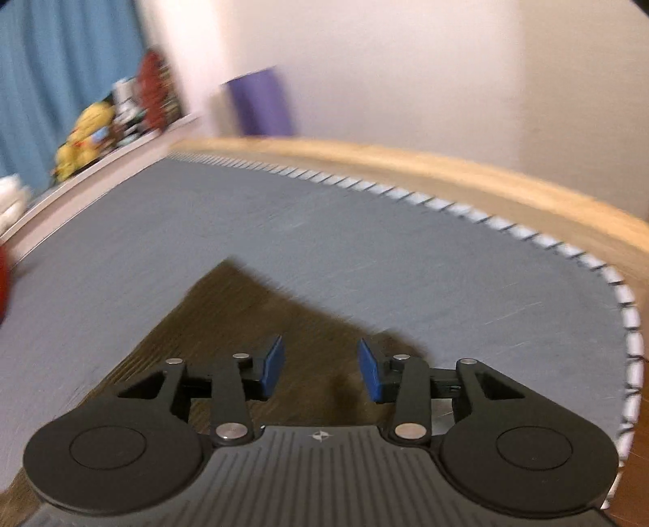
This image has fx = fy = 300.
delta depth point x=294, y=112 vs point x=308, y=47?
~9.2 inches
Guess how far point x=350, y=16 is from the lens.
~23.2 inches
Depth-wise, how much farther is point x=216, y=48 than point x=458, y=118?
~15.0 inches
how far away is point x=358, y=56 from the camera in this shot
~26.4 inches
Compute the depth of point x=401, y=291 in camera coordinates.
~10.5 inches
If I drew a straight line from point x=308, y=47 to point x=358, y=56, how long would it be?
~7.6 inches
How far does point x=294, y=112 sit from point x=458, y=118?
~23.7 inches
